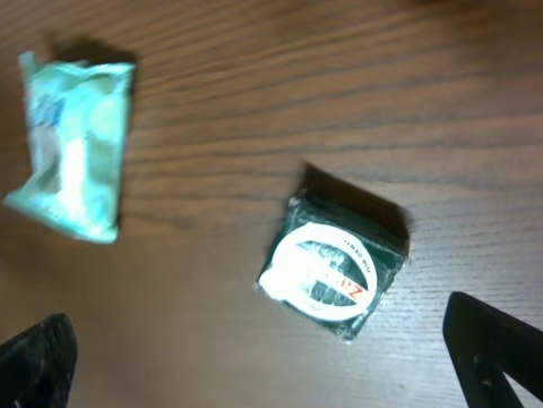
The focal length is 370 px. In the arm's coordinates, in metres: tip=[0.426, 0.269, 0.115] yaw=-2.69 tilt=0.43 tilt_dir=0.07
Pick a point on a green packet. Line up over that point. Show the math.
Green packet: pixel (336, 258)
Going straight down, the gripper lands at: (328, 221)
Error right in the picture ~ 0.005 m
Error up in the picture ~ -0.019 m
Picture right, in the arm's axes = (cos(yaw), sin(yaw)) = (cos(-2.69), sin(-2.69)) = (-0.900, -0.436)
Picture up, in the arm's axes = (-sin(yaw), cos(yaw)) = (0.436, -0.900)
Move = error right * picture right + error up * picture up = 0.005 * (-0.900, -0.436) + (-0.019) * (0.436, -0.900) = (-0.013, 0.015) m
New position = tip + move = (0.426, 0.269) + (-0.013, 0.015) = (0.413, 0.284) m
Distance to move = sqrt((-0.013)**2 + 0.015**2) = 0.01985 m
Lined up before the move (within 0.02 m)? 0.01985 < 0.02, so yes
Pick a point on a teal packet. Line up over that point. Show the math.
Teal packet: pixel (77, 94)
Going straight down, the gripper lands at: (328, 221)
Error right in the picture ~ -0.145 m
Error up in the picture ~ 0.061 m
Picture right, in the arm's axes = (cos(yaw), sin(yaw)) = (cos(-2.69), sin(-2.69)) = (-0.900, -0.436)
Picture up, in the arm's axes = (-sin(yaw), cos(yaw)) = (0.436, -0.900)
Move = error right * picture right + error up * picture up = -0.145 * (-0.900, -0.436) + 0.061 * (0.436, -0.900) = (0.157, 0.008) m
New position = tip + move = (0.426, 0.269) + (0.157, 0.008) = (0.583, 0.277) m
Distance to move = sqrt(0.157**2 + 0.008**2) = 0.157 m
Lined up before the move (within 0.02 m)? 0.157 >= 0.02, so no
